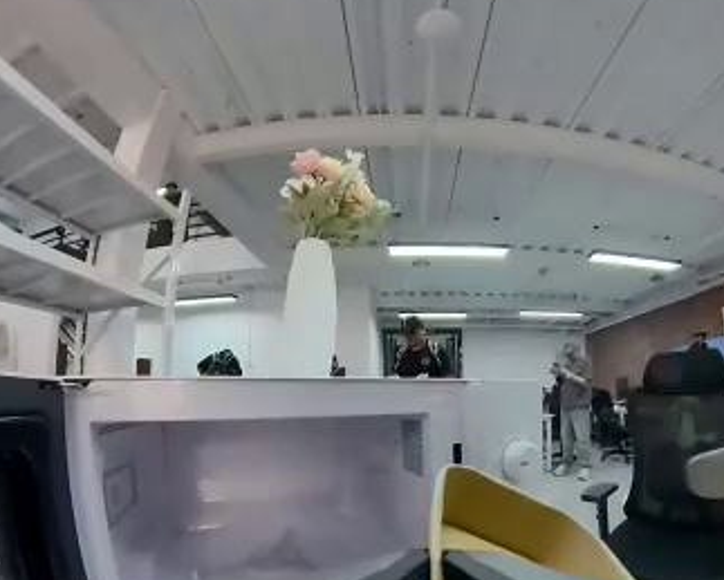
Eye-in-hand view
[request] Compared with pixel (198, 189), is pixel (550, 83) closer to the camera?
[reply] Yes.
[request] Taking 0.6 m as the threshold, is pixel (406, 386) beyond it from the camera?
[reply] No.
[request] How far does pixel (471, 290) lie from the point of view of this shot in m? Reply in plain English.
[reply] Roughly 4.67 m.
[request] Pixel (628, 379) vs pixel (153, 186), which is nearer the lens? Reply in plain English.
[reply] Pixel (153, 186), by the look of it.
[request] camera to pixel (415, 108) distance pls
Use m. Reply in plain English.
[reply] 2.31 m.
